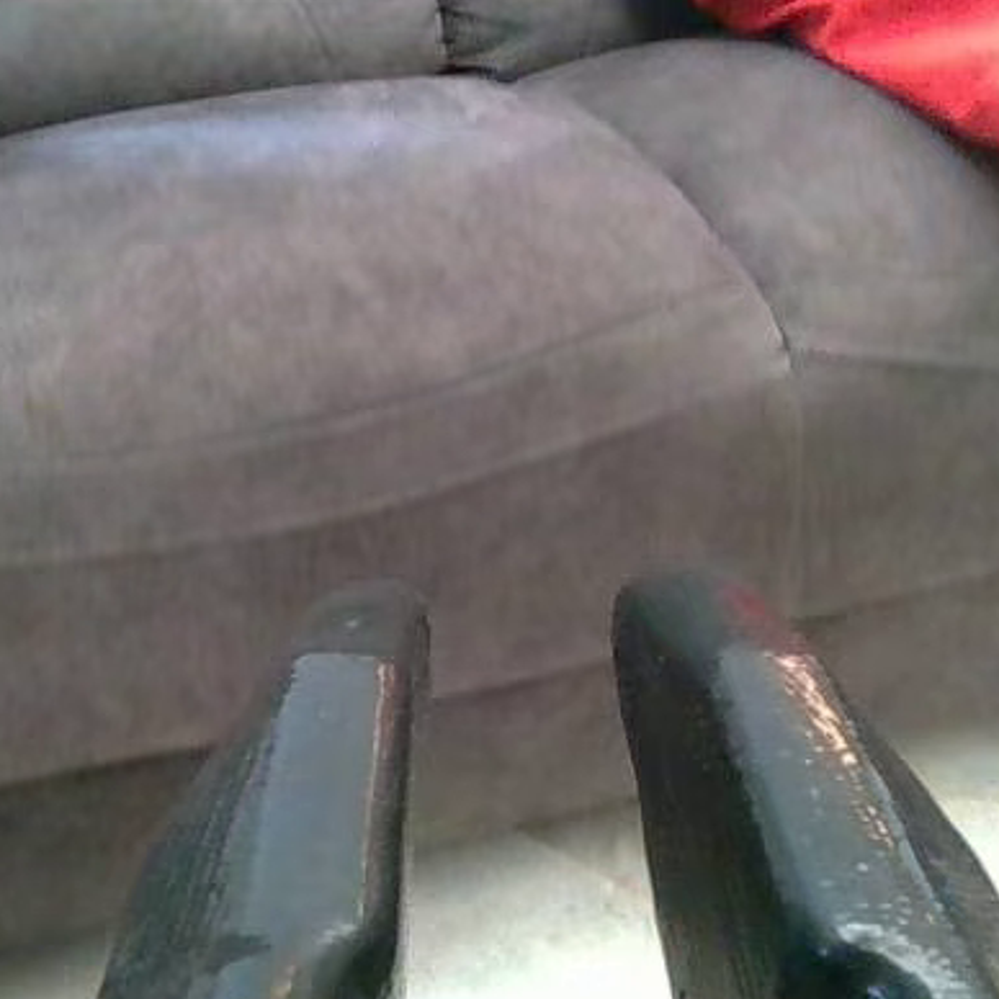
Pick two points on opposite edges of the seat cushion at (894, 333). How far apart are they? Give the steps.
Real span ≈ 26.3 cm
Edge pixels: (894, 104), (894, 596)
Span in the image = 596 - 104 = 492 px
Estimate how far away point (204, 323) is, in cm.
44.4
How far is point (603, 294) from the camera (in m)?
0.473
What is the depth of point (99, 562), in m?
0.434
